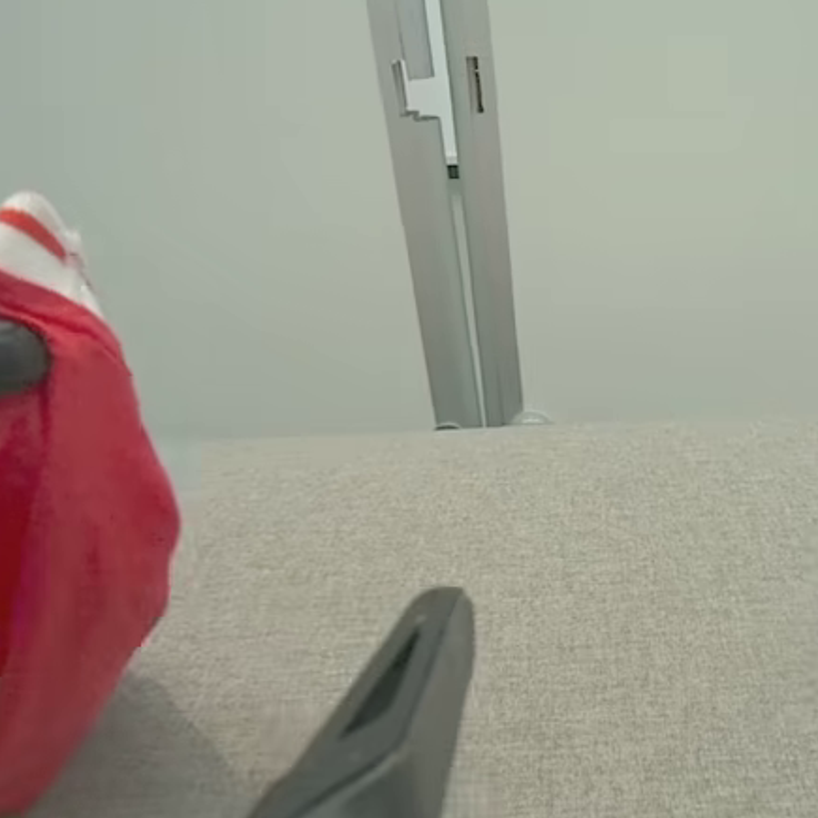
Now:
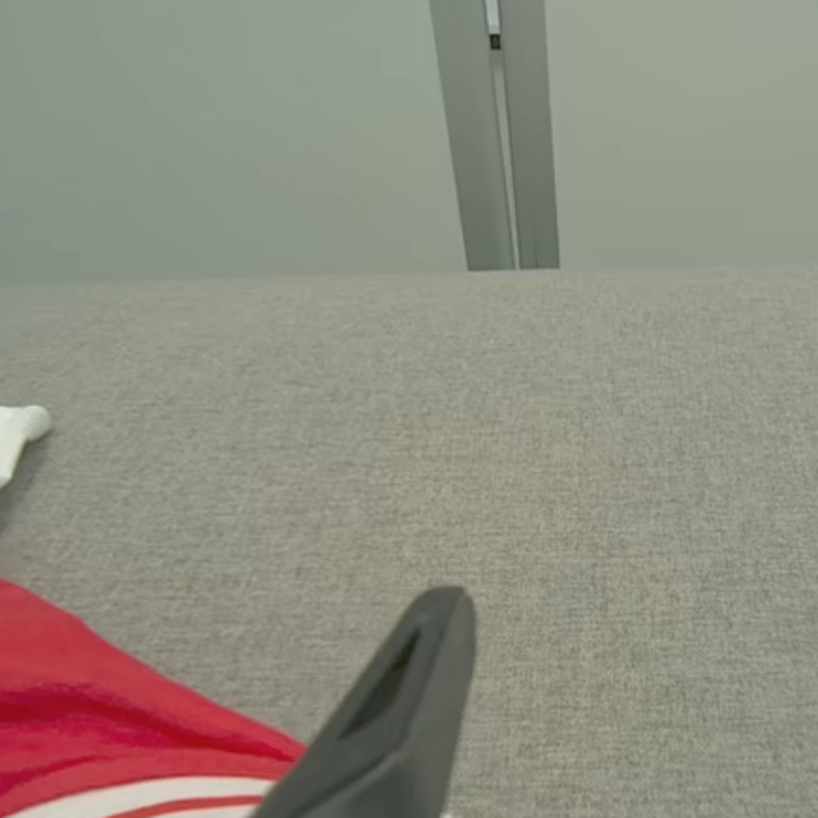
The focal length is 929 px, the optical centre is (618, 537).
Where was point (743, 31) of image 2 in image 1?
[690, 197]
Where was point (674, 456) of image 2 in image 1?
[628, 643]
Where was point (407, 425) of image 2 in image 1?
[370, 618]
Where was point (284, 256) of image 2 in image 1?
[256, 410]
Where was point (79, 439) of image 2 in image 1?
hidden
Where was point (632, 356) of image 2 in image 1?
[588, 535]
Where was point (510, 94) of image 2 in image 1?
[472, 258]
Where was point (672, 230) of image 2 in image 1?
[630, 377]
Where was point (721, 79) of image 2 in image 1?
[671, 240]
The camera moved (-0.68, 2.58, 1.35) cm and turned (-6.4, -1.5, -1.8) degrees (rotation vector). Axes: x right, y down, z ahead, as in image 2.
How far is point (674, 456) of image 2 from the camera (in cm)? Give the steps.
Match in image 1: (628, 643)
Lens distortion: small
Without the rotation = (628, 643) rotated by (6.4, 1.5, 1.8) degrees = (651, 539)
Disparity in y = 539 − 456 = 83 px
Pixels from centre = 539 − 537 = 2 px
Depth = (focal length × move down − pixels from centre × move ahead) / disparity = (929 × 2.58 − 2 × 1.35) / 83 = (2396.82 − 2.7) / 83 = 2394.12 / 83 = 28.8 cm
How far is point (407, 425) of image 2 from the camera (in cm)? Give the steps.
Match in image 1: (370, 618)
Lens distortion: small
Without the rotation = (370, 618) rotated by (6.4, 1.5, 1.8) degrees = (396, 506)
Disparity in y = 506 − 425 = 81 px
Pixels from centre = 506 − 537 = -31 px
Depth = (focal length × move down − pixels from centre × move ahead) / disparity = (929 × 2.58 − (-31) × 1.35) / 81 = (2396.82 − (-41.85)) / 81 = 2438.67 / 81 = 30.1 cm
